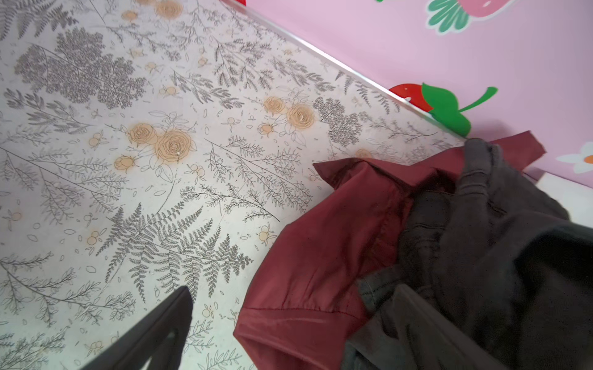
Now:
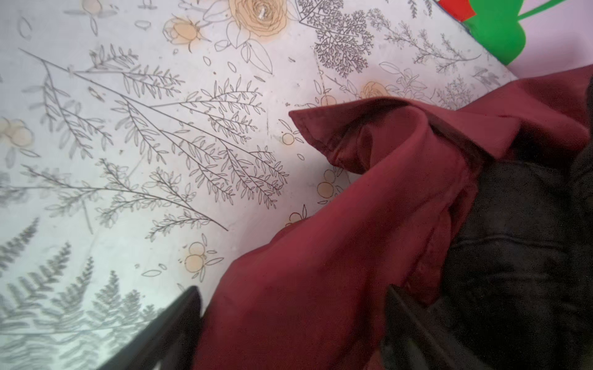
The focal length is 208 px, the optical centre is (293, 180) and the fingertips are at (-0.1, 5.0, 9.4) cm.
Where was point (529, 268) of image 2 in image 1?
[427, 236]
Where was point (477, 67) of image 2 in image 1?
[435, 139]
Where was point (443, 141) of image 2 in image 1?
[383, 178]
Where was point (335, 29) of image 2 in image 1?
[340, 123]
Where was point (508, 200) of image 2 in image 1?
[427, 208]
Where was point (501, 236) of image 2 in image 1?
[418, 224]
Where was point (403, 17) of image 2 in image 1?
[381, 114]
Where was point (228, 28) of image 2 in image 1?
[285, 126]
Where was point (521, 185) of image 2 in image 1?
[435, 201]
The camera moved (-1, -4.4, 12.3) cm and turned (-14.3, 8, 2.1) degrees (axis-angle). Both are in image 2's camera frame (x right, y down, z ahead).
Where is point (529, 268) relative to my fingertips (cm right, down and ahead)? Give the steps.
Match in image 1: (427, 236)
Lens distortion: small
Corrected for the turn = (427, 236) rotated by (14.3, -8, -2.1) degrees = (387, 177)
Shift in x = 387 - 529 = -142 px
Pixels from centre = 387 - 293 = 94 px
Depth = (focal length × move right - pixels from centre × move ahead) / shift = (208 × (-1) - 94 × 12.3) / (-142) = (-208 - 1156.2) / (-142) = -1364.2 / (-142) = 9.6 cm
Right of the camera ≈ 10.9 cm
Down from the camera ≈ 3.9 cm
Offset = (right, down, depth) - fingertips = (10.9, 3.9, 9.6) - (-0.1, 5.0, 9.4) = (11.0, -1.1, 0.2) cm
Between the fingers? no
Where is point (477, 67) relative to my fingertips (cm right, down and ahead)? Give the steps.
Match in image 1: (435, 139)
Lens distortion: small
Corrected for the turn = (435, 139) rotated by (14.3, -8, -2.1) degrees = (403, 82)
Shift in x = 403 - 477 = -74 px
Pixels from centre = 403 - 293 = 110 px
Depth = (focal length × move right - pixels from centre × move ahead) / shift = (208 × (-1) - 110 × 12.3) / (-74) = (-208 - 1353) / (-74) = -1561 / (-74) = 21.1 cm
Right of the camera ≈ 18.9 cm
Down from the camera ≈ -10.8 cm
Offset = (right, down, depth) - fingertips = (18.9, -10.8, 21.1) - (-0.1, 5.0, 9.4) = (19.0, -15.8, 11.7) cm
Between the fingers? no
